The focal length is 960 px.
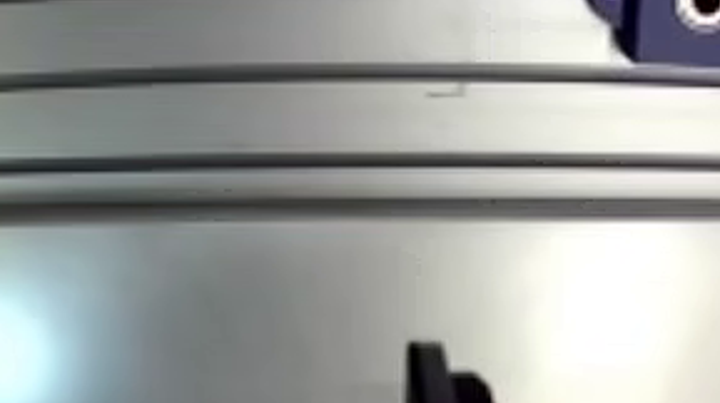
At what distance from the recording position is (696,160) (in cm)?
53.1

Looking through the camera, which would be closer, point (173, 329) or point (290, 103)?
point (290, 103)

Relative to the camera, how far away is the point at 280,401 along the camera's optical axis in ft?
1.88

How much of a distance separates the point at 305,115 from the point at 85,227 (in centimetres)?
13.8

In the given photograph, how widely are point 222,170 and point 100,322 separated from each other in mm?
118

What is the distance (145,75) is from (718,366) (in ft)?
1.28

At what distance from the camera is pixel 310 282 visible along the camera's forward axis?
540 mm

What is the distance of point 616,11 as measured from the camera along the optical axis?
48.3cm

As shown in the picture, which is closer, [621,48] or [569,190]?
[621,48]

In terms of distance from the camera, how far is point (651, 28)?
0.47 metres

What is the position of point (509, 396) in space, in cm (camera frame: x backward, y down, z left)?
(-57.5, 12.0, -9.2)

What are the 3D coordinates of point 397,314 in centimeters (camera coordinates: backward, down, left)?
(-55.2, 6.6, -2.2)

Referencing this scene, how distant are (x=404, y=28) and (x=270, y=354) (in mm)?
206

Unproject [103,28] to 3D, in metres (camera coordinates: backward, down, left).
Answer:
(-0.492, -0.093, 0.136)

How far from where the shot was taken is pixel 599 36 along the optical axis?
499 mm

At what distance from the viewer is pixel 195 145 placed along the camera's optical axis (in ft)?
1.70

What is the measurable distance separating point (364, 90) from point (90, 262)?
18.3 centimetres

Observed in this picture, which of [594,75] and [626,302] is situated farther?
[626,302]

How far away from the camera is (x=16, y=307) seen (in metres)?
0.54

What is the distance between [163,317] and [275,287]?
69mm

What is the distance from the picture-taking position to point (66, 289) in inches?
21.15
